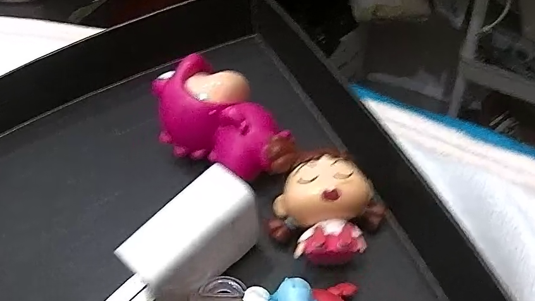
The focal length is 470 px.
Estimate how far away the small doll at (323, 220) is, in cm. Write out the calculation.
Physical size ≈ 3.7 cm
Opposite edges: (305, 257), (352, 162)
Apparent size = sqrt((352 - 305)^2 + (257 - 162)^2) = 106 px
Distance = focal length * physical size / apparent size = 470 * 3.7 / 106 = 16.4 cm
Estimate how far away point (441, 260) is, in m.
0.16
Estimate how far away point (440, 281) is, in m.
0.16
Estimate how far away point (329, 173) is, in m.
0.16
